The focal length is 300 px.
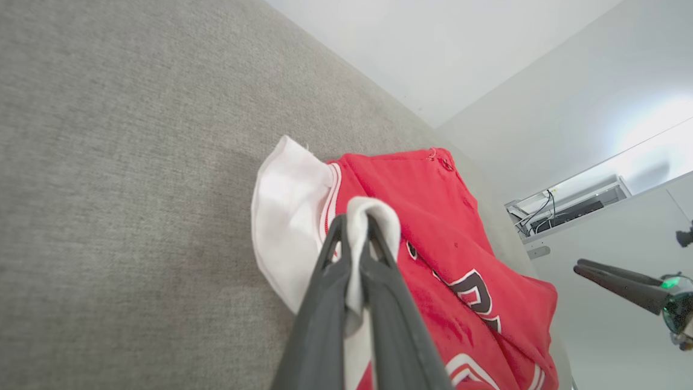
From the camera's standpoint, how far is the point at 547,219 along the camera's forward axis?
1523 mm

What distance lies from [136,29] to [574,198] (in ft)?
6.28

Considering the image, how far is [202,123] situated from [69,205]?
7.1 cm

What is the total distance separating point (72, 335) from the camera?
9.9 centimetres

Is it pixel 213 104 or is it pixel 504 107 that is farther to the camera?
pixel 504 107

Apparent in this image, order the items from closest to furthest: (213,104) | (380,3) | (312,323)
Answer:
(312,323)
(213,104)
(380,3)

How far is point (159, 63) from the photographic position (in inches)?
6.24

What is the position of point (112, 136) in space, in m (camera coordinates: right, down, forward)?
(-0.102, -0.025, 0.128)

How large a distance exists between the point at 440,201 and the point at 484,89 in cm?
50.4

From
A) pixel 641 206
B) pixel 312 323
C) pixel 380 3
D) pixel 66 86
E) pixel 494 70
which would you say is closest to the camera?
pixel 312 323

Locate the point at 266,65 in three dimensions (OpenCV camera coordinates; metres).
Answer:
(-0.061, -0.099, 0.222)

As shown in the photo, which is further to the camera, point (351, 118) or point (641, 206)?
point (641, 206)

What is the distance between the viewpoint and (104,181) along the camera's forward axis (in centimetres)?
12.0

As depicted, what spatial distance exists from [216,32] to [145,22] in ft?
0.15

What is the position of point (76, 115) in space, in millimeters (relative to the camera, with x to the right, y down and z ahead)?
(-113, -33, 121)

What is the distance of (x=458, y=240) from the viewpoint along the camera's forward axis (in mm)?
267

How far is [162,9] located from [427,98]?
57.4cm

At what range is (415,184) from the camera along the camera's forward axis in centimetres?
28.6

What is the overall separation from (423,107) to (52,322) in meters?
0.69

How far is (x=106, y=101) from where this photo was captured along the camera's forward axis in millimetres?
131

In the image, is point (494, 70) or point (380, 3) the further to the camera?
point (494, 70)

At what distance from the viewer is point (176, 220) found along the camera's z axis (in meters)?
0.13

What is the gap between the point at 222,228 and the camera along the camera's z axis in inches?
5.67
